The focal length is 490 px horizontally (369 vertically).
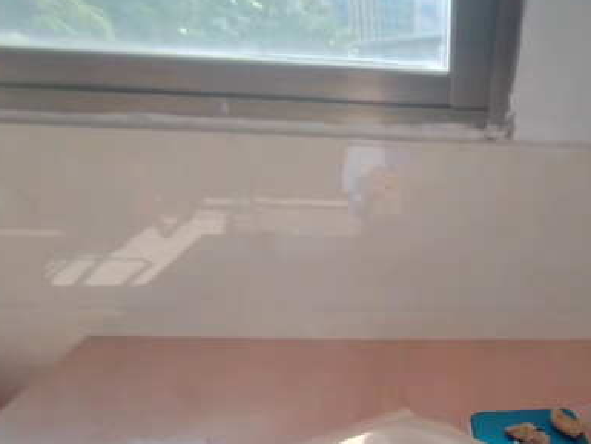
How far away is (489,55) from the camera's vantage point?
56.9cm

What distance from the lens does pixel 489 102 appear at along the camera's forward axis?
1.927 ft

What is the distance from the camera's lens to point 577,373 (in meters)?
0.569

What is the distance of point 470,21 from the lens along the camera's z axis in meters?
0.565

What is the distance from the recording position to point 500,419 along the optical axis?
1.538 ft

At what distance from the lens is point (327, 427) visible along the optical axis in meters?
0.540

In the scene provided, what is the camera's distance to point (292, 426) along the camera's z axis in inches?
21.69
